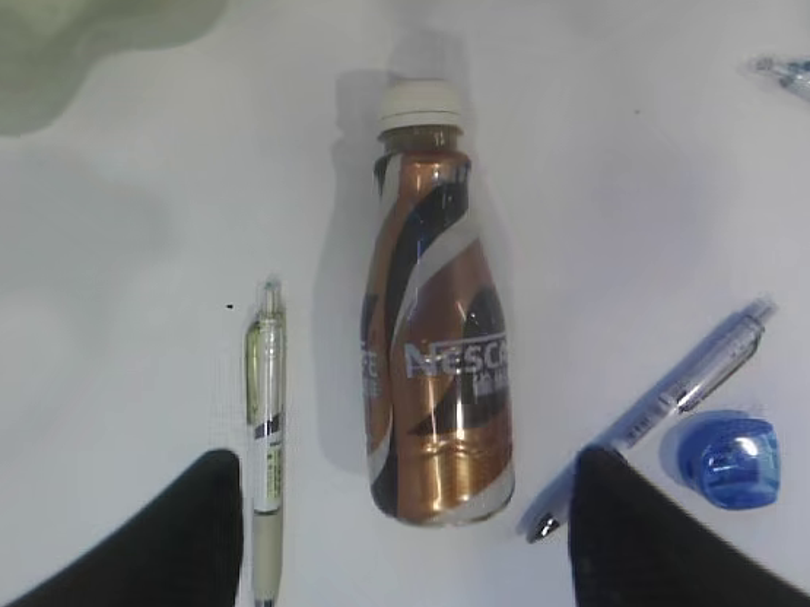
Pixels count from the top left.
The span of the coffee bottle along its longest direction is 16.3 centimeters.
The breadth of the coffee bottle is about 5.1 centimeters.
